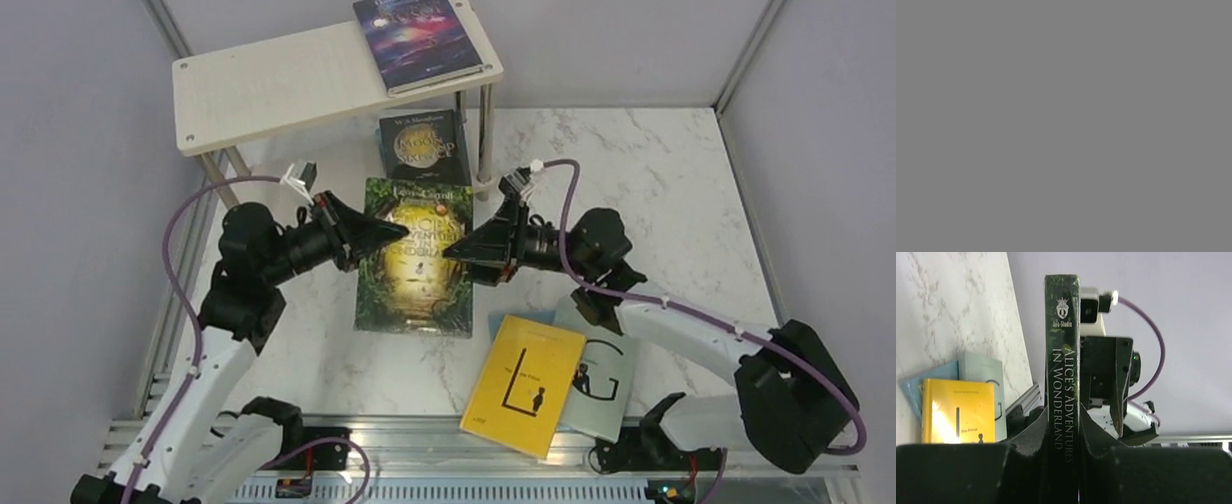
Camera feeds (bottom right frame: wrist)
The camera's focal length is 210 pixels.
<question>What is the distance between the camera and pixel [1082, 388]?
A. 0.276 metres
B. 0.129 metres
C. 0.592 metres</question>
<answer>A.</answer>
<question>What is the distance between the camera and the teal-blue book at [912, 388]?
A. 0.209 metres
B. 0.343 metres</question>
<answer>B.</answer>
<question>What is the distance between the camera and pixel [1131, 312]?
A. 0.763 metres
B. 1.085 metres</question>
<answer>A.</answer>
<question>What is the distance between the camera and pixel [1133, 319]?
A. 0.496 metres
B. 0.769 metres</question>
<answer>B.</answer>
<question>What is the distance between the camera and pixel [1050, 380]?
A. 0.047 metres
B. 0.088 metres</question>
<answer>B.</answer>
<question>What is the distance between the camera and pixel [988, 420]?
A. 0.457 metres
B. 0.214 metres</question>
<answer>A.</answer>
